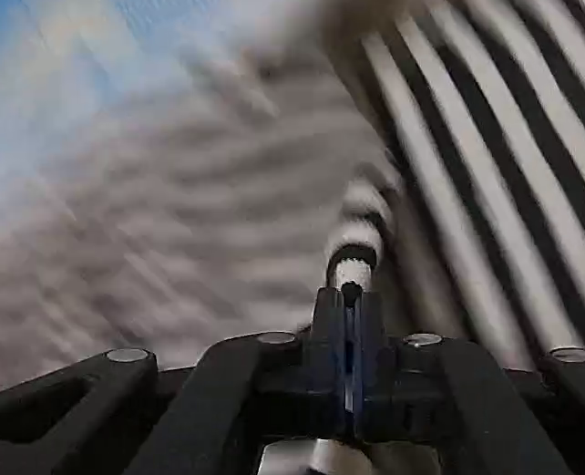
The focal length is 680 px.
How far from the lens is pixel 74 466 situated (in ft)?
0.229

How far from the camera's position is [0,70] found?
529 millimetres

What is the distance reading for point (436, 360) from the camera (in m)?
0.100

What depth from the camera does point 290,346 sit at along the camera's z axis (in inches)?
4.08

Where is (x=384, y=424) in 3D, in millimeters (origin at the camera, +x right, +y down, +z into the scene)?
(13, 27, 95)

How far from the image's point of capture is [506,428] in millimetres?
73

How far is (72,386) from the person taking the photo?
0.290 feet

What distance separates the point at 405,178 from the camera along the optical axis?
25.3cm

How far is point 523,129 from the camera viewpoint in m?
0.234

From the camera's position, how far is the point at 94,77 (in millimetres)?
433
